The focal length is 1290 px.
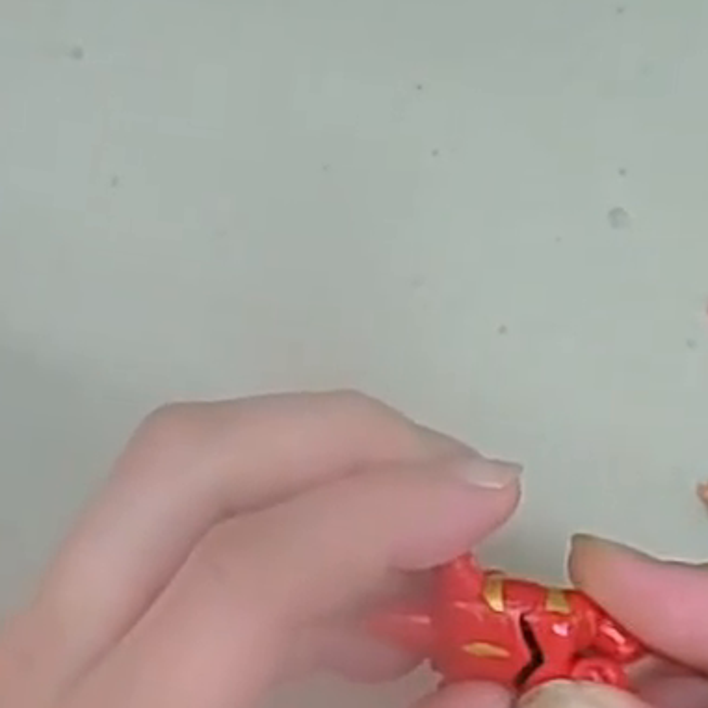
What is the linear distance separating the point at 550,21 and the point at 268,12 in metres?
0.07

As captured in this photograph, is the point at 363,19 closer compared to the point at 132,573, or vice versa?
the point at 132,573

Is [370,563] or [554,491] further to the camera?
[554,491]

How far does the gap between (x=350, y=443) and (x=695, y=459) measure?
15.7cm

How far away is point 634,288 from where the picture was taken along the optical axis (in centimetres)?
33.4

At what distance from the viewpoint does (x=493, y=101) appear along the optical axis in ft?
1.13

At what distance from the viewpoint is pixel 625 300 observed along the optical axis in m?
0.33

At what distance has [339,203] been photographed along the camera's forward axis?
0.33m

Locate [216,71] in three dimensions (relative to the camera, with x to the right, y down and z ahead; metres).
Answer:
(-0.037, -0.075, 0.343)

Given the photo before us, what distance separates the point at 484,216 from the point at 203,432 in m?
0.17

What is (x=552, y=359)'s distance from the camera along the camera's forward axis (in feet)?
1.08

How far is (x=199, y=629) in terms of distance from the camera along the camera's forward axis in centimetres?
16.7

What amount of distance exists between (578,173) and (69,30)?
14.0 centimetres

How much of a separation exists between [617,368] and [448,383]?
0.136 feet

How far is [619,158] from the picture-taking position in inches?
13.49

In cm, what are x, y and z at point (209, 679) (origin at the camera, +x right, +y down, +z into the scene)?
(-1.9, 4.3, 16.5)

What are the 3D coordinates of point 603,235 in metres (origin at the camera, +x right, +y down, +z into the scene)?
(0.062, -0.030, 0.338)

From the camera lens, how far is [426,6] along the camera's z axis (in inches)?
13.69

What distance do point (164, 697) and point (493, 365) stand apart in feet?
0.59

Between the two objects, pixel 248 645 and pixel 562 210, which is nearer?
pixel 248 645

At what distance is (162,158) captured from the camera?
0.34 m
